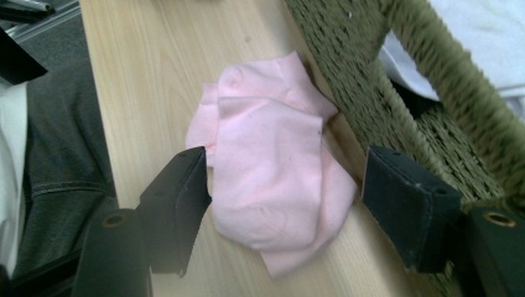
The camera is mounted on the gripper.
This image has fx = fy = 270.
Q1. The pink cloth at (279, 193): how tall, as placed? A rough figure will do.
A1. Approximately 30 mm.

